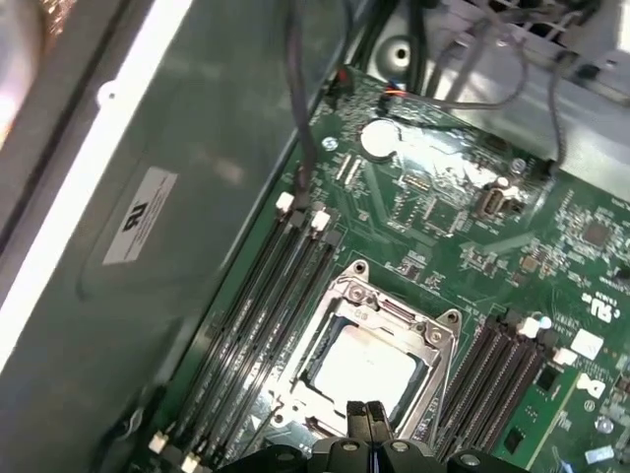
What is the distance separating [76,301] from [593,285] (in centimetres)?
22.9

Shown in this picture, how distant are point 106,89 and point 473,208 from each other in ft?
0.604

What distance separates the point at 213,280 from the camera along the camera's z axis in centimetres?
20.9

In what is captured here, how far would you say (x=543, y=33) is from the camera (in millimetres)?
209

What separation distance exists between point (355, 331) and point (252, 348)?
57mm

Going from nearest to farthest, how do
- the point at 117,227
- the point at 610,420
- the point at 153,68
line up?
the point at 153,68 < the point at 117,227 < the point at 610,420

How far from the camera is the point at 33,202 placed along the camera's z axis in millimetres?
70

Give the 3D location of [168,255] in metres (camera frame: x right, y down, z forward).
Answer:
(-0.053, 0.006, 0.142)

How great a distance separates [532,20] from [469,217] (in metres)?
0.106

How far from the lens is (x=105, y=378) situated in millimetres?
149

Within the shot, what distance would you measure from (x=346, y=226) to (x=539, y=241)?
0.102m

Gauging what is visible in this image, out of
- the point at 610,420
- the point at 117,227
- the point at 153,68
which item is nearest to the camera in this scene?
the point at 153,68

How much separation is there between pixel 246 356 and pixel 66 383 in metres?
0.102

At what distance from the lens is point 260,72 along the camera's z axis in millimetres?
135

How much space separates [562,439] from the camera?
201 millimetres

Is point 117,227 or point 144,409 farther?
point 144,409

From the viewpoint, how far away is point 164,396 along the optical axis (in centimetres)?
21.9

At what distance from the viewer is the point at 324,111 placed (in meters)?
0.215

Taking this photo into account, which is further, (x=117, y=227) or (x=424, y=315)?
(x=424, y=315)

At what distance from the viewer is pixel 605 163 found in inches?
8.42

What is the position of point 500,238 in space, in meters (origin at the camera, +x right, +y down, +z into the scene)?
(0.098, -0.001, 0.206)

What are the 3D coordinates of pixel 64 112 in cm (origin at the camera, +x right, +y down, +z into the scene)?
(-4.4, -2.3, 6.9)

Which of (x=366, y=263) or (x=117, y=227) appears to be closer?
(x=117, y=227)
